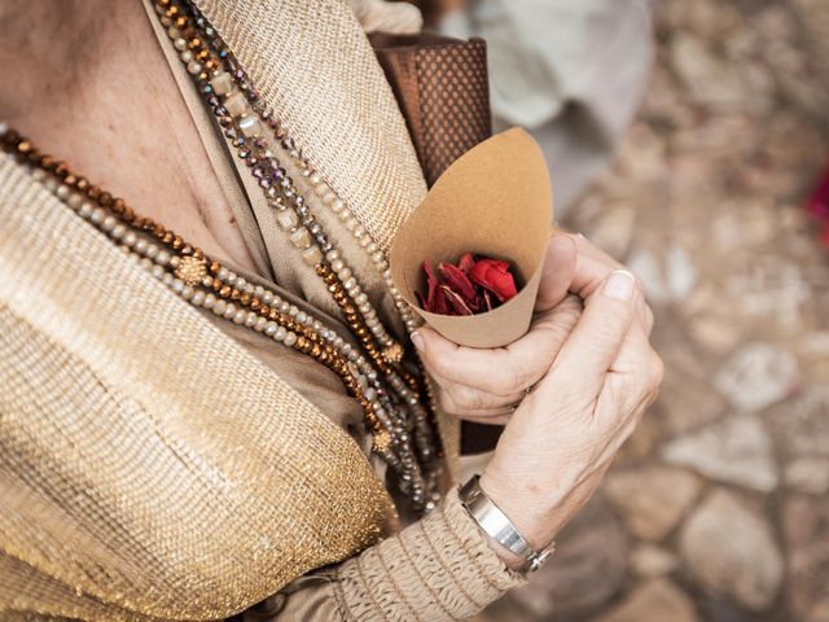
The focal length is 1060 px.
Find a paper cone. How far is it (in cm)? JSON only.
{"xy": [486, 227], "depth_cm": 49.1}
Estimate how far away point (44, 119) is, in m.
0.462
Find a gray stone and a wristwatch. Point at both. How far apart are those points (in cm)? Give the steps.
Gray stone: at (733, 551), depth ≈ 91.8 cm
Wristwatch: at (500, 525), depth ≈ 50.5 cm
Gap in the image plane ≈ 25.9 cm
Depth gap = 91.8 - 50.5 = 41.3 cm
Distance = √(gap in the image plane² + depth gap²) = √(25.9² + 41.3²) = 48.7 cm
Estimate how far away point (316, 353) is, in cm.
50.7
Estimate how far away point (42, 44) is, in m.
0.453
